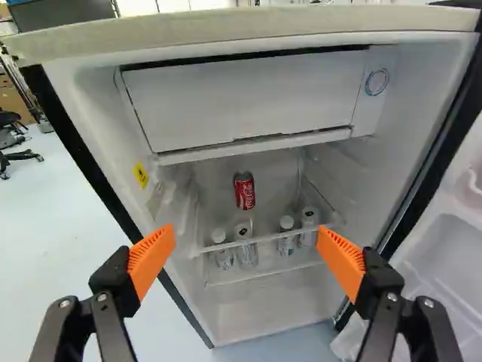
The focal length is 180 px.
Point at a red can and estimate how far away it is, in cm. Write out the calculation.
Position in the image: (245, 191)
Opposite edges: (242, 172), (246, 210)
Size in pixels = √((246 - 242)² + (210 - 172)²) = 38 px
Real size ≈ 11.3 cm
Distance from the camera = focal length × real size / size in pixels = 180 × 11.3 / 38 = 53.5 cm
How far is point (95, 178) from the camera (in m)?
0.204
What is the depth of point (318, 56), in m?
0.237
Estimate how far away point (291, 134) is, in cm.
31.4
